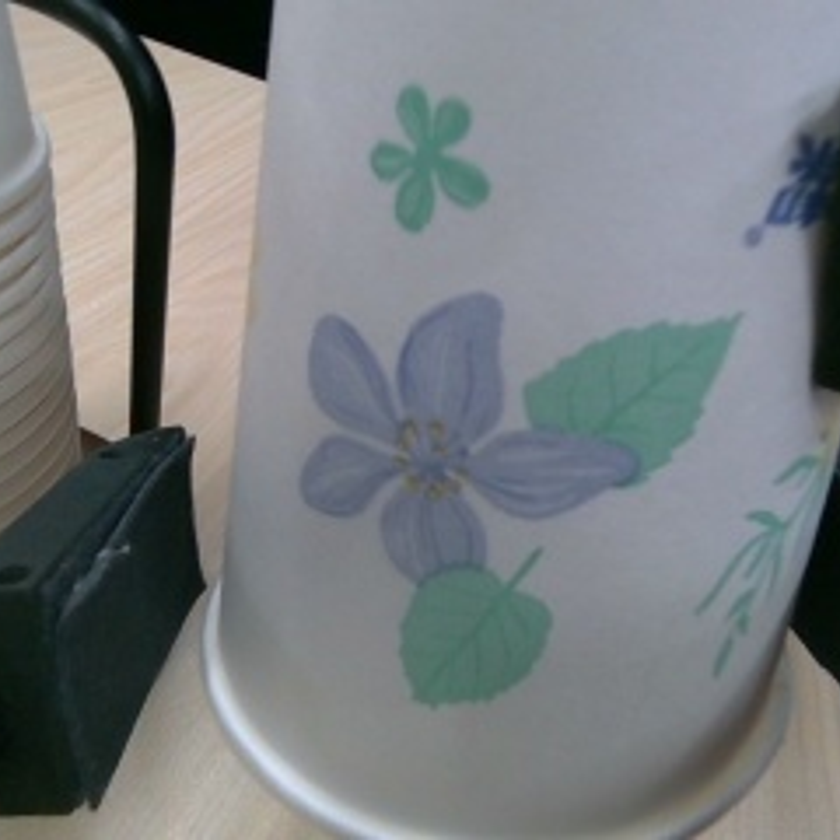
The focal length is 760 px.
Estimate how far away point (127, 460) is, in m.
0.084
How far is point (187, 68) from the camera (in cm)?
50.4
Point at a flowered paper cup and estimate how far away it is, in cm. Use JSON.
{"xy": [537, 432], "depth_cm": 4.8}
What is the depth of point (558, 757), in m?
0.062
